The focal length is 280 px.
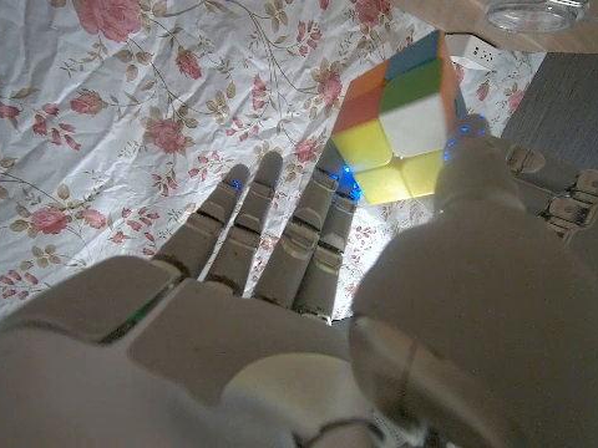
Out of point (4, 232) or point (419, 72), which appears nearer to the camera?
point (419, 72)

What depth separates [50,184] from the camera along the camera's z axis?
0.44 m

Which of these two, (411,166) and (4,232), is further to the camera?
(4,232)

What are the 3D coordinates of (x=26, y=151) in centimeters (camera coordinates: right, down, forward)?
(-41.2, -10.1, 41.1)

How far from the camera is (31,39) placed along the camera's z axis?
37.1 cm

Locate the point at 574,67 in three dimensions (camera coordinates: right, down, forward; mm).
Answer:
(1299, -679, 1385)

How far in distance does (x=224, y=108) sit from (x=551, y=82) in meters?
1.62

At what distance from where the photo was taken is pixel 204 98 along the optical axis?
0.49m

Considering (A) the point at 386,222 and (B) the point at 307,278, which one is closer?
(B) the point at 307,278

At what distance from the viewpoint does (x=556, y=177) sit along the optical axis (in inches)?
7.94

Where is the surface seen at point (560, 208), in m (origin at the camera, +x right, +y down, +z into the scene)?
(0.178, -0.009, 0.198)

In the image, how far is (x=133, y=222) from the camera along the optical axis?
1.767ft

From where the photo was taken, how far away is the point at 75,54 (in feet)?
1.30

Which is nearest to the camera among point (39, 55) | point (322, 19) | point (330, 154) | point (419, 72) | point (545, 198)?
point (419, 72)

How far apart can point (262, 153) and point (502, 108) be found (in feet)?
2.51

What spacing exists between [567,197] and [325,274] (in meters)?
0.19

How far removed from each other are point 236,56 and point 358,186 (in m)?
0.45

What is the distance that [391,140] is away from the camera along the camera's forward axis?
0.13 meters

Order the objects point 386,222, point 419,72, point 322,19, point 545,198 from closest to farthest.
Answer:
1. point 419,72
2. point 545,198
3. point 322,19
4. point 386,222

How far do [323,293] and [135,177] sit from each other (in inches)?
20.03

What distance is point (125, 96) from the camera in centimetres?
44.8

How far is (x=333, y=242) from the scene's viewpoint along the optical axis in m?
0.14

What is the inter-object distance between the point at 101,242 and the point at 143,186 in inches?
5.10
